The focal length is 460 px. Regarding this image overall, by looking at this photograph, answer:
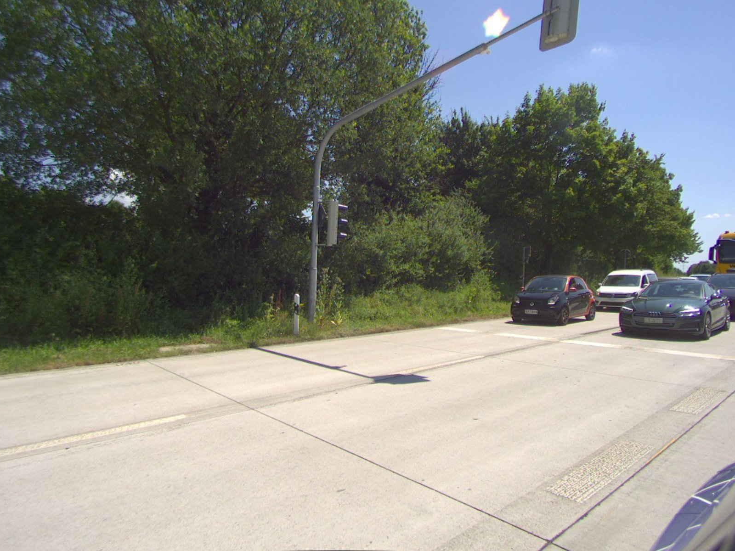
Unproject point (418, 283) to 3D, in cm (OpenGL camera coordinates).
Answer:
(214, -31, -1971)

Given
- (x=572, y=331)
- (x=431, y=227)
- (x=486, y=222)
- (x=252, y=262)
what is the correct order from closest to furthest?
(x=572, y=331) < (x=252, y=262) < (x=431, y=227) < (x=486, y=222)

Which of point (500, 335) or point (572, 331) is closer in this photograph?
point (500, 335)

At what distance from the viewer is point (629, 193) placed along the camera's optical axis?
2580 cm

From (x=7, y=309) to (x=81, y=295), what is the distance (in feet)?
6.93

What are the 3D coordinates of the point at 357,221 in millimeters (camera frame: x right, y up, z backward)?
(-405, 2059, -17850)

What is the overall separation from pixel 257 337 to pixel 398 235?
8.64m

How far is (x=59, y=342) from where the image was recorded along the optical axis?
8732 mm

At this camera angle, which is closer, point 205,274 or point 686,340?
point 686,340

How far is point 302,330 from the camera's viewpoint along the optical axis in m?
11.1

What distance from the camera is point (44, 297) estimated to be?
10.6 meters

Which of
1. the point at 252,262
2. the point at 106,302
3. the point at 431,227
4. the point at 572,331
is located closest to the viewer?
the point at 106,302

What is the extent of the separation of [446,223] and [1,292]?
1839 cm

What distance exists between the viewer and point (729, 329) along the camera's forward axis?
508 inches

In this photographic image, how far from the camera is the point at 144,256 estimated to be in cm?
1197

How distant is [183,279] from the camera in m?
13.1

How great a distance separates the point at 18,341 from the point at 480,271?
20043 mm

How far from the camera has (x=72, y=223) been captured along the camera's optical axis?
38.8 ft

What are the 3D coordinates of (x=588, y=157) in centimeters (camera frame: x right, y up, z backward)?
(1196, 616, -2549)

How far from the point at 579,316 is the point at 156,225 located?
1463cm

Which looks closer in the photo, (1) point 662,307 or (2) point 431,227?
(1) point 662,307

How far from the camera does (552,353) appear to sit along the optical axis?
8934 millimetres

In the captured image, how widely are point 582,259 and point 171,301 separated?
25.9 meters
